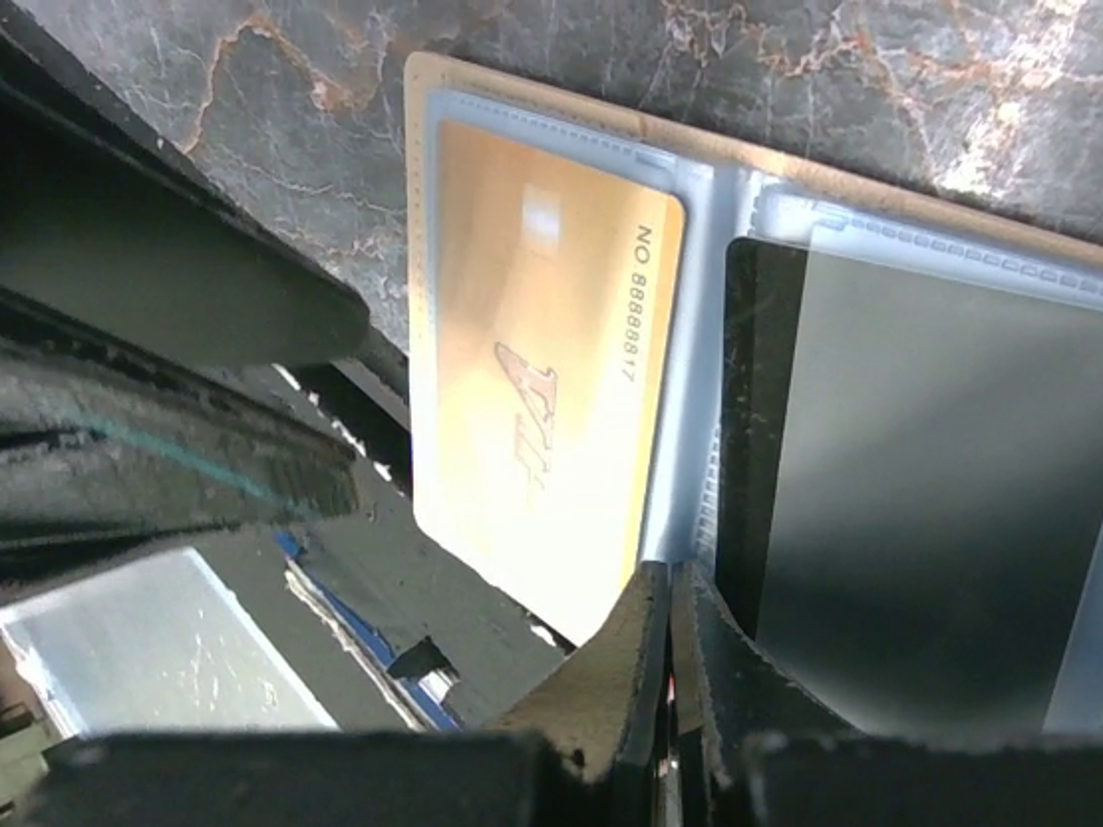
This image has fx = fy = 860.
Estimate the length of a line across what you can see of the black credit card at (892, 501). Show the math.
True size ≈ 5.5 cm
Edge pixels: (720, 466), (1095, 544)
Apparent size = √((1095 - 720)² + (544 - 466)²) = 383 px
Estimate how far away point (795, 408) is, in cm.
12.4
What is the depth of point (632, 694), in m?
0.087
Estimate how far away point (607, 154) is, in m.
0.133
